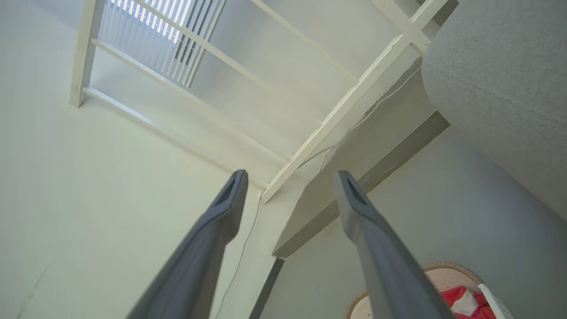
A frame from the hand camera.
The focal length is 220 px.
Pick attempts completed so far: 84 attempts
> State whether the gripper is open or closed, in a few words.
The gripper is open.
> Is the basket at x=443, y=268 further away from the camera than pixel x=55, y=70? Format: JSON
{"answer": false}
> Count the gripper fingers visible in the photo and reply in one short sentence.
There are two gripper fingers visible.
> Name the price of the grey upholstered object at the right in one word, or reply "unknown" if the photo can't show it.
Unknown
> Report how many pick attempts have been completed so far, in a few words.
84 attempts
